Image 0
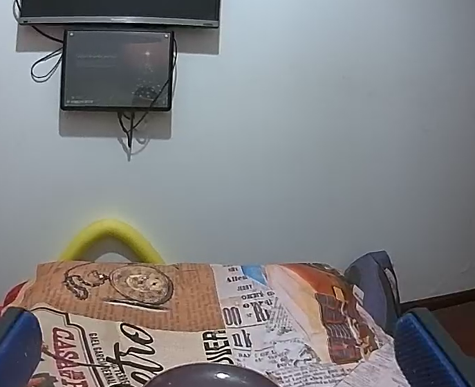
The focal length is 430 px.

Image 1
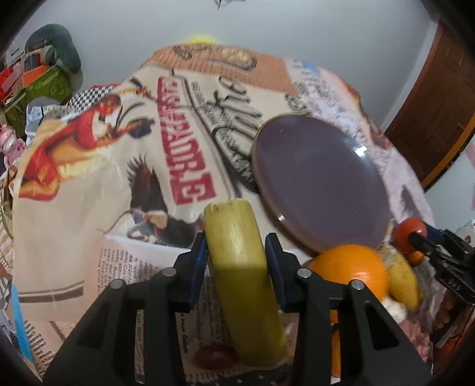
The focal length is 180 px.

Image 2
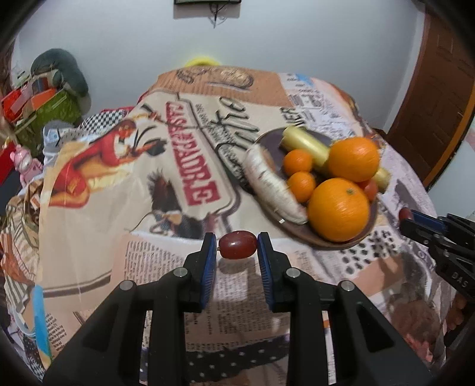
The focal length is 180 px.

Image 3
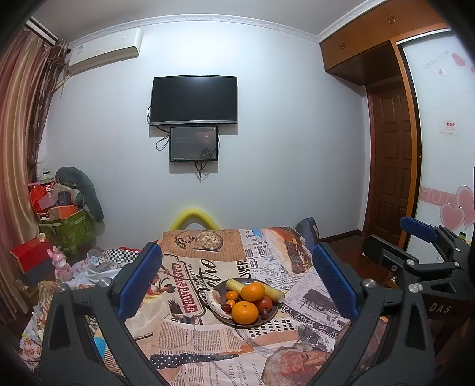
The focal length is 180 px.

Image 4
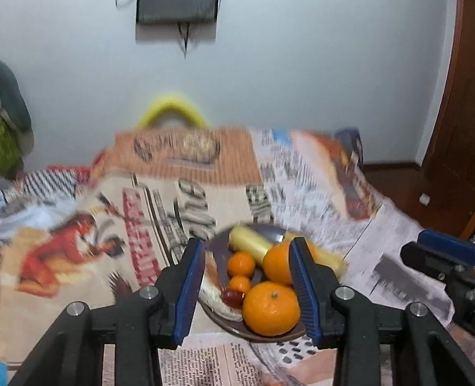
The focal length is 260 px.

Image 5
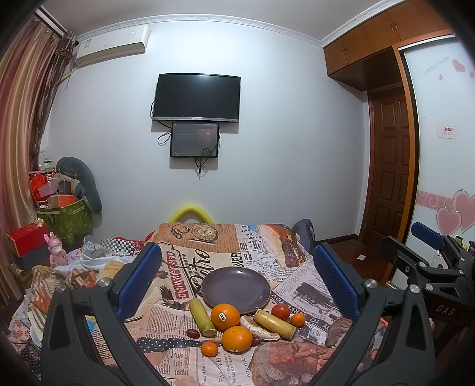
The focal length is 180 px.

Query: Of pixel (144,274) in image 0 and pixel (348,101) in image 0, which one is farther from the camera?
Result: pixel (348,101) in image 0
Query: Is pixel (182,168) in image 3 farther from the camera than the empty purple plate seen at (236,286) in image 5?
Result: Yes
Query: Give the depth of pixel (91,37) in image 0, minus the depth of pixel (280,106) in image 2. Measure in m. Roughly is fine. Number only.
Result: 0.9
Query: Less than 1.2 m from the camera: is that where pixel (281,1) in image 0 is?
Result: No
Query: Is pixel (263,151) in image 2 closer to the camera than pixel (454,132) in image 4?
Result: Yes
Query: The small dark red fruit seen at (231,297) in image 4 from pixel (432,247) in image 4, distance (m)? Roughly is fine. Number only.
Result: 0.2
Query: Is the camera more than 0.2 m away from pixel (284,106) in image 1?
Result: Yes
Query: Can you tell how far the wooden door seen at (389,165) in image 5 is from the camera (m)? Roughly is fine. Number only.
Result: 1.6
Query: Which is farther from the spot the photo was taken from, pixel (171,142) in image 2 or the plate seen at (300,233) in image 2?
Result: pixel (171,142) in image 2
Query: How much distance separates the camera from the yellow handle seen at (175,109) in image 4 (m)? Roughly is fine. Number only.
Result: 1.3
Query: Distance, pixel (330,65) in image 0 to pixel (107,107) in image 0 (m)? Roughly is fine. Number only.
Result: 0.9
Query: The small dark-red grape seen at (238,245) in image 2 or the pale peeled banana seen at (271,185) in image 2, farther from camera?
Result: pale peeled banana
